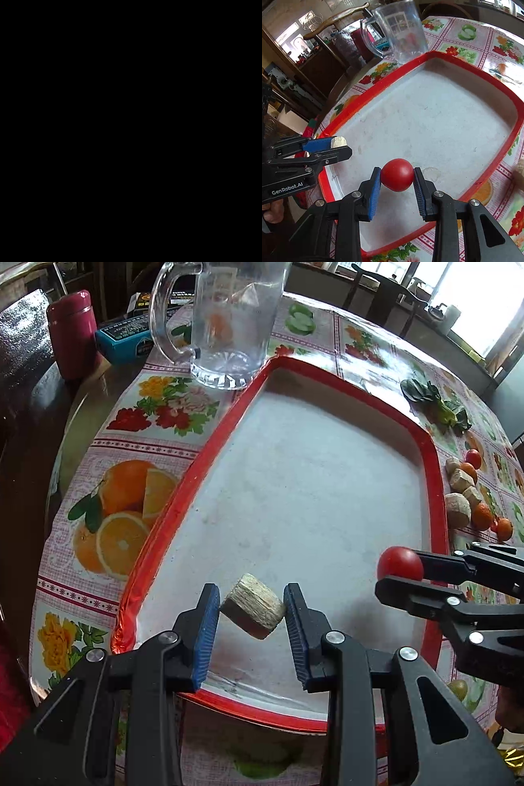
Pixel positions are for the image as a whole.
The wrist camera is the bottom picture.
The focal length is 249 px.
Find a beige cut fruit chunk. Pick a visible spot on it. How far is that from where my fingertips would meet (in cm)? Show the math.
Where the fingertips would meet: pixel (250, 591), depth ~ 13.1 cm
Beige cut fruit chunk: pixel (254, 611), depth ~ 10.5 cm
Forward = object depth - fingertip depth = 10.5 - 13.1 = -2.6 cm
Right of the fingertips ~ 0.2 cm
Down from the fingertips ~ 0.2 cm
Distance = sqrt(forward**2 + right**2 + down**2) = sqrt((-2.6)**2 + 0.2**2 + 0.2**2) = 2.6 cm
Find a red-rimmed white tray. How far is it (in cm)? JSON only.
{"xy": [198, 472], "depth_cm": 15.3}
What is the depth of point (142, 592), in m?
0.122
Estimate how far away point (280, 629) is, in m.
0.144
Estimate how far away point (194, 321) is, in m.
0.163
